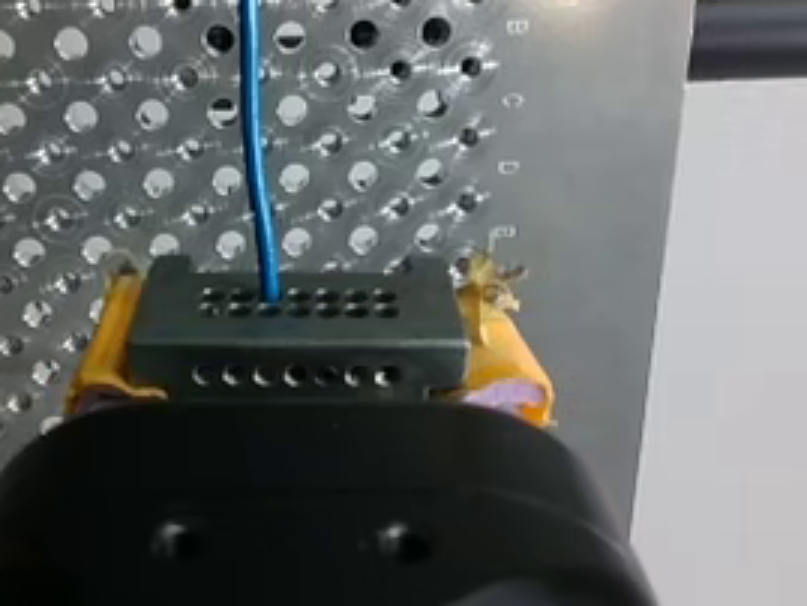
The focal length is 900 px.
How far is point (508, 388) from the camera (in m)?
0.112
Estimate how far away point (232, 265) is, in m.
0.281
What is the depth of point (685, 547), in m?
0.408
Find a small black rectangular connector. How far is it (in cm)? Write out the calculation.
Pixel: (361, 334)
Opposite edges: (133, 328), (463, 328)
Size in the image = 463 − 133 = 330 px
True size ≈ 4.1 cm
Distance from the camera = focal length × true size ÷ size in the image = 900 × 4.1 ÷ 330 = 11.2 cm
